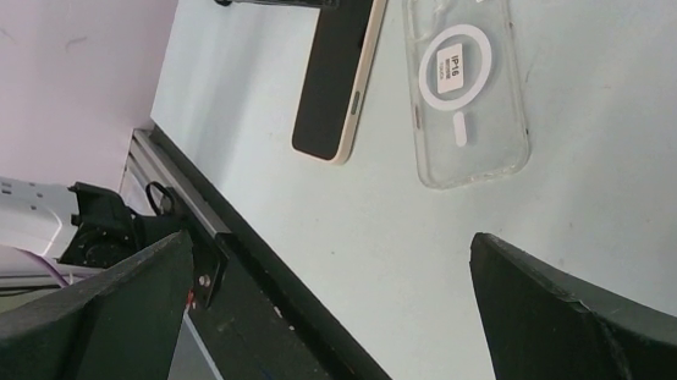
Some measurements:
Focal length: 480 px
Looking down the gripper's axis, how far ahead of the tips is the phone at column 347, row 29? Report lengths in mm. A rough figure will do. -> around 265 millimetres
How far to the side of the end effector does the small label at column 450, row 55 lie? Report lengths in mm. A rough figure will do. -> right by 77 millimetres
How far does the hand have to reach forward to get level with the small label at column 450, row 55? Report lengths in mm. A rough figure will do. -> around 183 millimetres
Is the phone at column 347, row 29 further left than the gripper is? -> nope
